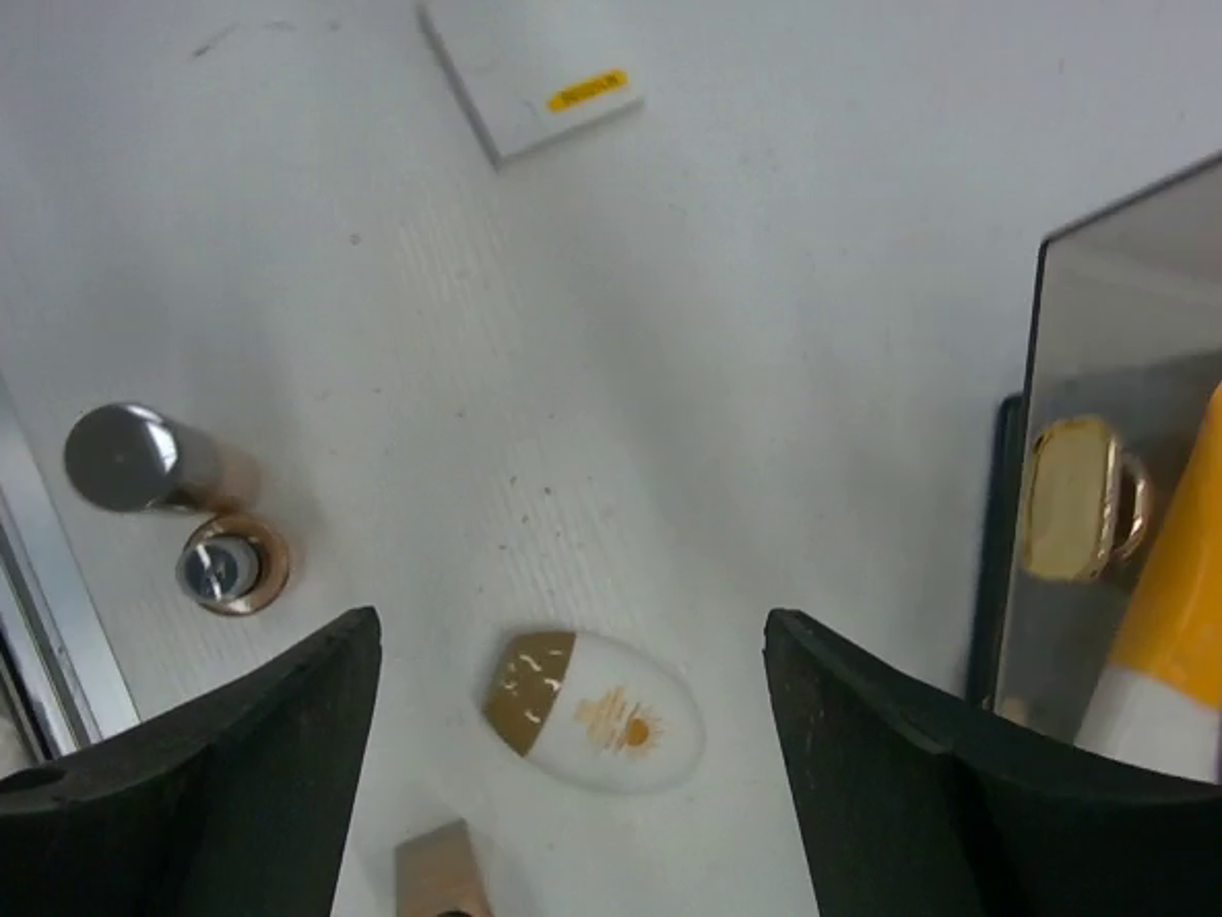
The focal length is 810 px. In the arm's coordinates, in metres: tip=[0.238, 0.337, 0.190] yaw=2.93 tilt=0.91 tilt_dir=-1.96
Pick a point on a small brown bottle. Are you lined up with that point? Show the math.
Small brown bottle: pixel (442, 909)
Spot straight below the gripper: (467, 581)
Offset right in the picture ≈ -0.015 m
Offset up in the picture ≈ -0.108 m
Picture right, in the arm's axes = (cos(yaw), sin(yaw)) = (cos(2.93), sin(2.93)) = (-0.978, 0.210)
Picture up, in the arm's axes = (-sin(yaw), cos(yaw)) = (-0.210, -0.978)
Move = offset right × picture right + offset up × picture up = -0.015 × (-0.978, 0.210) + (-0.108) × (-0.210, -0.978) = (0.037, 0.102) m
Goal = tip + move = (0.238, 0.337) + (0.037, 0.102) = (0.275, 0.439) m
Distance to move = √(0.037² + 0.102²) = 0.109 m
Lined up (within 0.02 m)? 0.109 ≥ 0.02, so no
